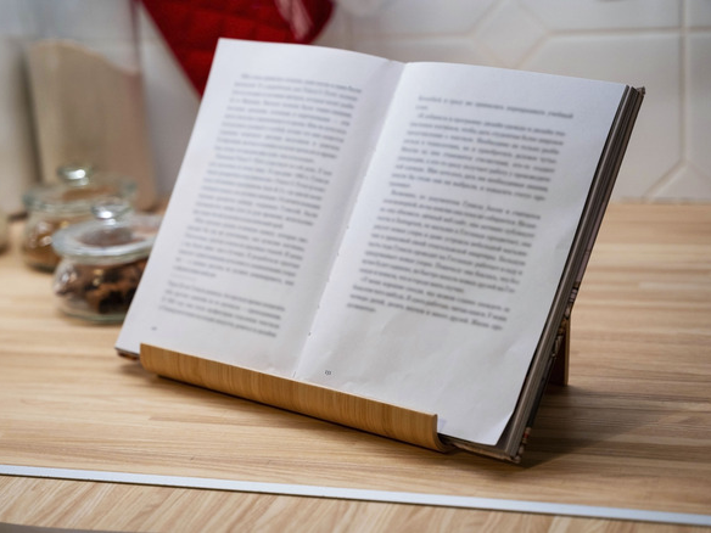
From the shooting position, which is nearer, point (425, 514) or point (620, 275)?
point (425, 514)

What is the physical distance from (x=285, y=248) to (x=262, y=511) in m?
0.24

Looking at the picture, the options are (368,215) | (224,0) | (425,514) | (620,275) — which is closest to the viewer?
(425,514)

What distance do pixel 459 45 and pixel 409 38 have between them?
7 cm

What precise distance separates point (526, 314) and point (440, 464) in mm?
128

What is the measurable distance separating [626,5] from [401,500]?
80 cm

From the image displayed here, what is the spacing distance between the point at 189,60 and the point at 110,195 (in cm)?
26

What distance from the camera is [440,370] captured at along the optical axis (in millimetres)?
709

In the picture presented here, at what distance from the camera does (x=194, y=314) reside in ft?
2.73

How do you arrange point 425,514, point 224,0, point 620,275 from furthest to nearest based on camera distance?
point 224,0 > point 620,275 > point 425,514

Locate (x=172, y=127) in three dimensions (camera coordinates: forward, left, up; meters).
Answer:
(1.43, 0.28, 0.21)

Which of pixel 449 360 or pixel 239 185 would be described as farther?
pixel 239 185

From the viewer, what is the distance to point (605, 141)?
2.24 feet

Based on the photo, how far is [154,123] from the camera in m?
1.43

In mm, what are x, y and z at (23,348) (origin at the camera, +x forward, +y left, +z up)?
(964, 342, -85)

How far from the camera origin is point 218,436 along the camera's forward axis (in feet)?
2.49

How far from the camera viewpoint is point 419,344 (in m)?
0.72

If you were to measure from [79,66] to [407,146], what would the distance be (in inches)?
27.0

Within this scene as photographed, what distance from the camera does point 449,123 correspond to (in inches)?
29.0

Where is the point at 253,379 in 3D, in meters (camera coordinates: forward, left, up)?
(0.78, 0.08, -0.09)

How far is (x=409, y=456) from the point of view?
0.71 meters

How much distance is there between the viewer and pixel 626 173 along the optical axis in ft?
4.21
